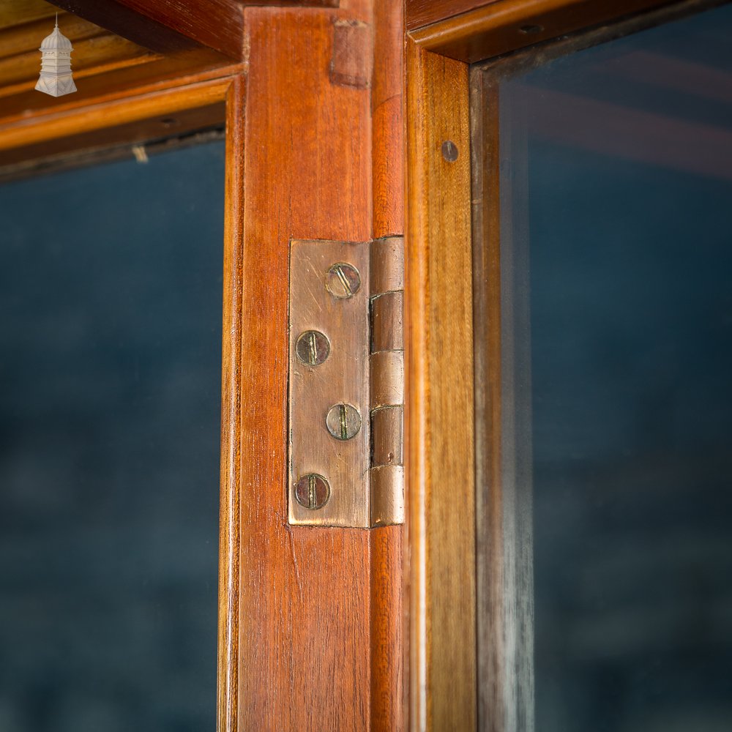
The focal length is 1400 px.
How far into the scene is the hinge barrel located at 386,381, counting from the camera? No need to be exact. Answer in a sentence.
The hinge barrel located at 386,381 sits 0.49 m from the camera.

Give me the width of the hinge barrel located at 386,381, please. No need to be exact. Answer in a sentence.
The hinge barrel located at 386,381 measures 0.01 m across.

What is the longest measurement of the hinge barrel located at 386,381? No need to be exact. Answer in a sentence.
Based on the photo, the length of the hinge barrel located at 386,381 is estimated at 0.10 m.

